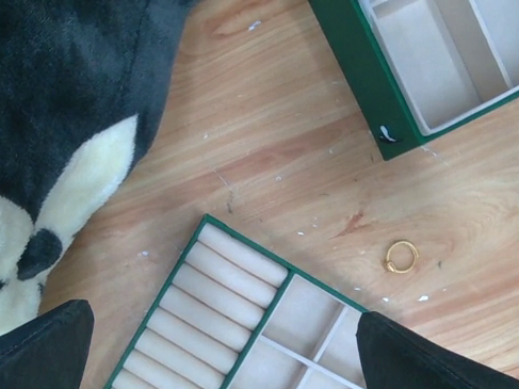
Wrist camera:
Query: What's the distance between the gripper's fingertips and the flat green tray at <176, 273>?
[1] 85 millimetres
[2] 152 millimetres
[3] 48 millimetres
[4] 27 millimetres
Result: [2]
